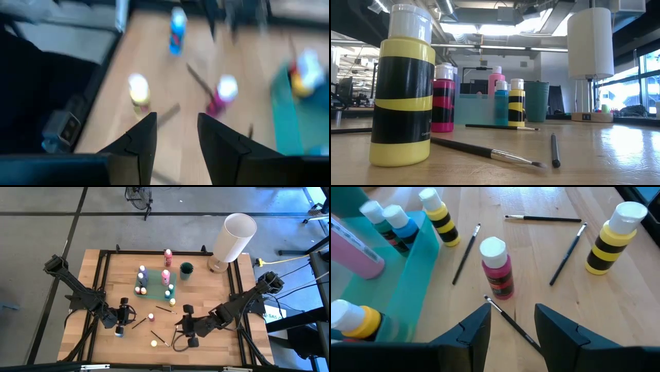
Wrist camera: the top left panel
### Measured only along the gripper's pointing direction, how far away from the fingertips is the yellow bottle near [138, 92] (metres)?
0.148 metres

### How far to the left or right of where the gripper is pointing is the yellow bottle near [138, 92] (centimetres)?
left by 4.9 centimetres

